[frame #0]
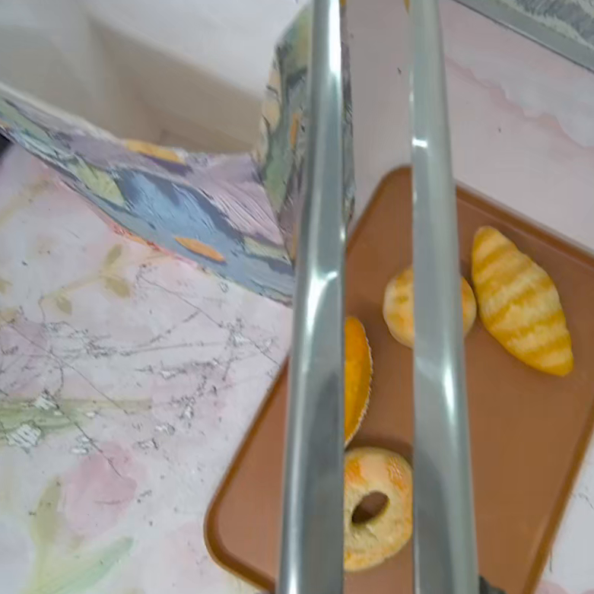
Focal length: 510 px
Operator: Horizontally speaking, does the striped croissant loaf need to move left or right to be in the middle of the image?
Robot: Left
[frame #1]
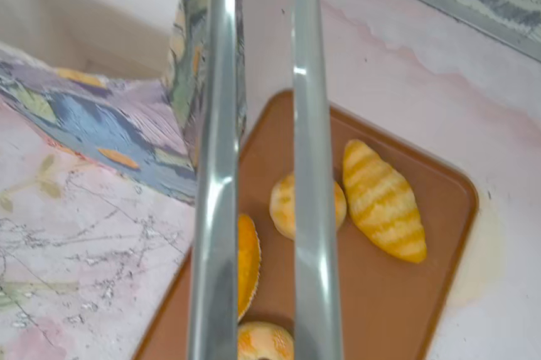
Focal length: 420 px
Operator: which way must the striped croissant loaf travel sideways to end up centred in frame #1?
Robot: Left
